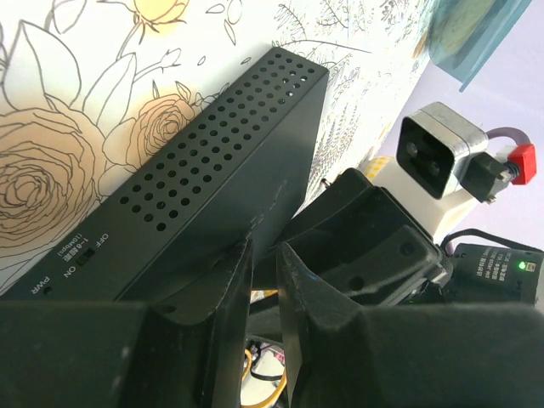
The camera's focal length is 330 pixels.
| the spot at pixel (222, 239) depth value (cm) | 12.3 |
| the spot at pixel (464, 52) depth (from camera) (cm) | 45.1 |
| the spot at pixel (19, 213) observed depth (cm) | 7.6 |
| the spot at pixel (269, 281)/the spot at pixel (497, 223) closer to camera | spot at pixel (269, 281) |
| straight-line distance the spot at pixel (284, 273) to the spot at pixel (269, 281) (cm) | 10.3 |
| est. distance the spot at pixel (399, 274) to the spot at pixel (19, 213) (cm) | 16.3 |
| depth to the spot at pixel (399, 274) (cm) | 17.2 |
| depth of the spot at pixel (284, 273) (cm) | 10.6 |
